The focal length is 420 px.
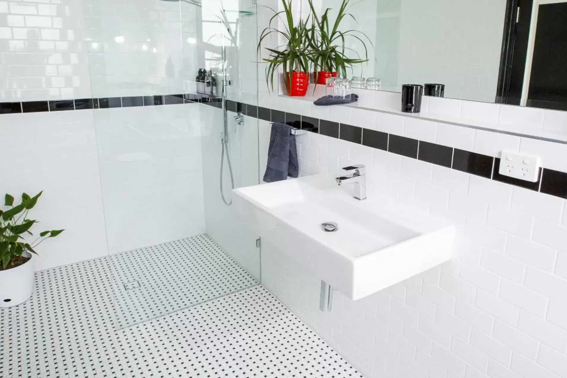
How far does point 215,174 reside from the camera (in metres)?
3.25

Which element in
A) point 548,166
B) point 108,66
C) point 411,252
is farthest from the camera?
point 108,66

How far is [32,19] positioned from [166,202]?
153 cm

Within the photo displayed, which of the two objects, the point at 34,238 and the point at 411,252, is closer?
the point at 411,252

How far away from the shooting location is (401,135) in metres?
1.73

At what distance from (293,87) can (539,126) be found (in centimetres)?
136

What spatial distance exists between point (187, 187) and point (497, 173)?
245cm

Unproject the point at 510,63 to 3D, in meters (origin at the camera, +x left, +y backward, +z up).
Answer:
(-0.88, -1.49, 0.48)

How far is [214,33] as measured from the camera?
2785 mm

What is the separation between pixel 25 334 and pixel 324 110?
7.04 feet

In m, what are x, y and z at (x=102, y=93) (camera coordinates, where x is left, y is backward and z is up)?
(1.16, -2.80, 0.63)

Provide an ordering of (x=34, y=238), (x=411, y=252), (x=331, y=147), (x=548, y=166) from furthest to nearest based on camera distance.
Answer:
(x=34, y=238) → (x=331, y=147) → (x=411, y=252) → (x=548, y=166)

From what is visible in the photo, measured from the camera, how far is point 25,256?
121 inches

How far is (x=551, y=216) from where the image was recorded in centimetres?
124

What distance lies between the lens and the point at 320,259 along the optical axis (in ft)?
4.96

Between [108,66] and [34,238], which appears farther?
[34,238]

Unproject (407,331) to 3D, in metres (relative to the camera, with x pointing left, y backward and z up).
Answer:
(-0.57, -1.91, -0.64)

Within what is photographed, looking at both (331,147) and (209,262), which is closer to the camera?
(331,147)

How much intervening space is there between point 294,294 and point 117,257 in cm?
153

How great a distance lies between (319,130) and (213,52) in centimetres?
108

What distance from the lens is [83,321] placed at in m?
2.78

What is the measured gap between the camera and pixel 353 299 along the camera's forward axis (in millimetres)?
1329

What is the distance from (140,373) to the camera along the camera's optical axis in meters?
2.34
